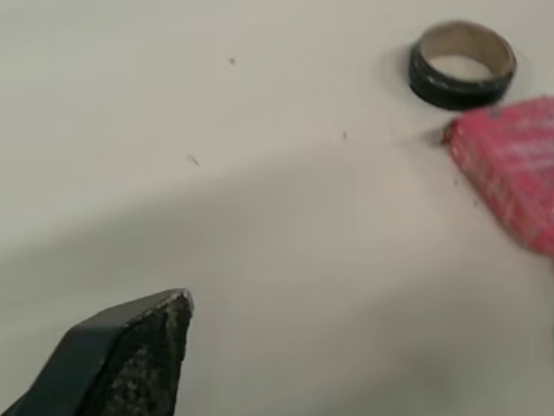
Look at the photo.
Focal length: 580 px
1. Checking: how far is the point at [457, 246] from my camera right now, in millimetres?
166 millimetres
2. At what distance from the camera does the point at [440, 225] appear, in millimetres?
170 millimetres
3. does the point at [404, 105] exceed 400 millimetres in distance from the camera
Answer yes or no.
no
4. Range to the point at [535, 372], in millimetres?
141 millimetres
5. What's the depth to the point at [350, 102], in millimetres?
202 millimetres
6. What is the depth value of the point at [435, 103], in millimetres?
205 millimetres
